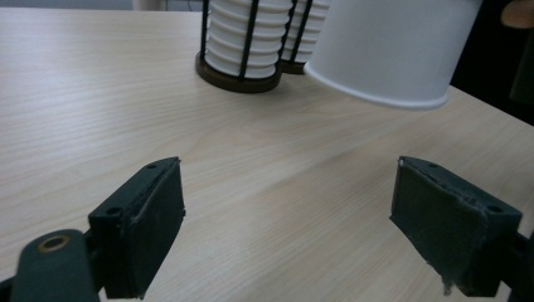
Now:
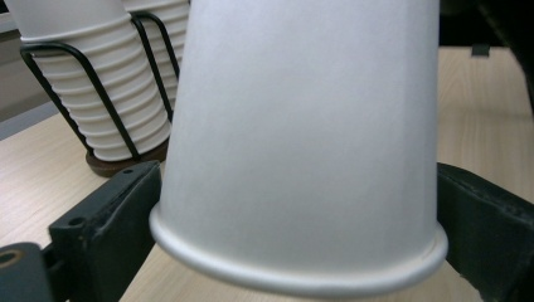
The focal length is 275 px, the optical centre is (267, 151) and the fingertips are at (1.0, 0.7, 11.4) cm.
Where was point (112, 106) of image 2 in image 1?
[253, 26]
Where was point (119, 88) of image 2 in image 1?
[265, 14]
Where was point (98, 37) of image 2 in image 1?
out of view
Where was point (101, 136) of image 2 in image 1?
[226, 46]
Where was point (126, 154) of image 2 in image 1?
[235, 71]
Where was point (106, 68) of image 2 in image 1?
out of view
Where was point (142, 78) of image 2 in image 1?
[283, 16]
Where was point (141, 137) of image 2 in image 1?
[255, 64]
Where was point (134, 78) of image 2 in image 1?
[278, 12]
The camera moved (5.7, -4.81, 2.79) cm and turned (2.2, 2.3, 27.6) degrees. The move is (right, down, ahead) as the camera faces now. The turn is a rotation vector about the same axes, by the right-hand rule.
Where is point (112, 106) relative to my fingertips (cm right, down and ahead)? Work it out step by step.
In image 1: (253, 26)
Lens distortion: small
Without the rotation = (253, 26) rotated by (-2.2, -2.3, -27.6) degrees = (189, 60)
Disparity in x = 189 - 112 = 77 px
Pixels from centre = 189 - 267 = -78 px
Depth = (focal length * move right - pixels from centre * move ahead) / disparity = (275 * 5.7 - (-78) * 2.79) / 77 = (1567.5 - (-217.62)) / 77 = 1785.12 / 77 = 23.2 cm
Right of the camera ≈ -13.2 cm
Down from the camera ≈ -3.9 cm
Offset = (right, down, depth) - fingertips = (-13.2, -3.9, 23.2) - (1.0, 0.7, 11.4) = (-14.2, -4.6, 11.8) cm
Would the fingertips close on that exact spot? no
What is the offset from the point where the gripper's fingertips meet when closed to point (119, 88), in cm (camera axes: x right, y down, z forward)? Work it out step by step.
In image 1: (265, 14)
Lens distortion: small
Without the rotation = (265, 14) rotated by (-2.2, -2.3, -27.6) degrees = (194, 45)
Disparity in x = 194 - 119 = 75 px
Pixels from centre = 194 - 267 = -73 px
Depth = (focal length * move right - pixels from centre * move ahead) / disparity = (275 * 5.7 - (-73) * 2.79) / 75 = (1567.5 - (-203.67)) / 75 = 1771.17 / 75 = 23.6 cm
Right of the camera ≈ -12.9 cm
Down from the camera ≈ -5.5 cm
Offset = (right, down, depth) - fingertips = (-12.9, -5.5, 23.6) - (1.0, 0.7, 11.4) = (-13.9, -6.2, 12.2) cm
Would the fingertips close on that exact spot? no
